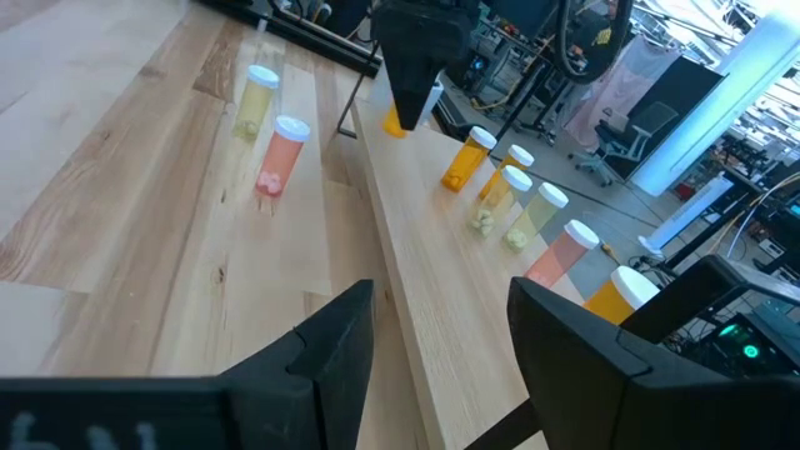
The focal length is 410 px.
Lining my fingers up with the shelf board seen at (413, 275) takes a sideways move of 0.006m to the left.
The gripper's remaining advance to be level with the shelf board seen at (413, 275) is 0.142m.
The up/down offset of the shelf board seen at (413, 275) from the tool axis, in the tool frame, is 0.067m down.
